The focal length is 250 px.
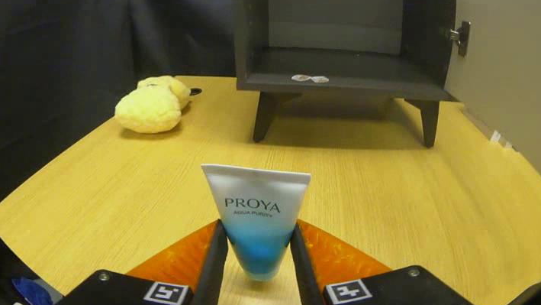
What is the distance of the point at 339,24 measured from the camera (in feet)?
0.57

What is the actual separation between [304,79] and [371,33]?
0.10 m

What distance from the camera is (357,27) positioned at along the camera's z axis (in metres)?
0.17

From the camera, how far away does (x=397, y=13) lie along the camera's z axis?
157 mm

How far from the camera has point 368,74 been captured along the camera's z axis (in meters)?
0.14

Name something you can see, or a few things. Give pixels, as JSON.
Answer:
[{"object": "wooden table", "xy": [416, 192]}, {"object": "white-and-blue tube", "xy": [256, 219]}]

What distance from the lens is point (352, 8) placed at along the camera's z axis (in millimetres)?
161

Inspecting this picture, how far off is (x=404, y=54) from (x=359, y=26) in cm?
4.7

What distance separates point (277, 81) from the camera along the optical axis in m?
0.13

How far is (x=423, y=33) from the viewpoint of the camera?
0.441 feet

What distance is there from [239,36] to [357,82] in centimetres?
6.9

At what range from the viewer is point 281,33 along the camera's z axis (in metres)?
0.18

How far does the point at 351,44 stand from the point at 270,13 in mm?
74

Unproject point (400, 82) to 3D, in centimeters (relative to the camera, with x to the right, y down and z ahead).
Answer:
(7.7, -4.4, 12.7)

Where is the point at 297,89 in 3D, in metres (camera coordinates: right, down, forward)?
(0.014, -0.037, 0.125)
